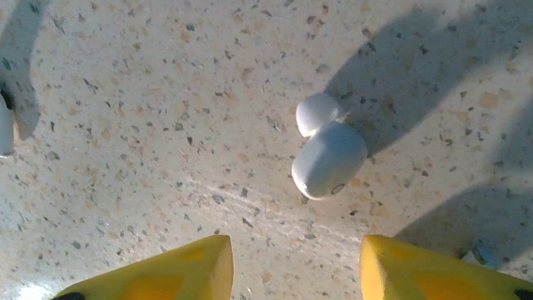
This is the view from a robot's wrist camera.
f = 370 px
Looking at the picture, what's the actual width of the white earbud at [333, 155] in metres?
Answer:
0.019
